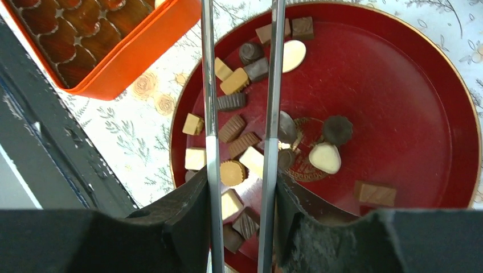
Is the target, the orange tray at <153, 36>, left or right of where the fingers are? Left, as far as I can tell.
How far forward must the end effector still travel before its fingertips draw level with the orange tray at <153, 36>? The orange tray at <153, 36> is 18.0 centimeters ahead.
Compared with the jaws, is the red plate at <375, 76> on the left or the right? Right, no doubt.
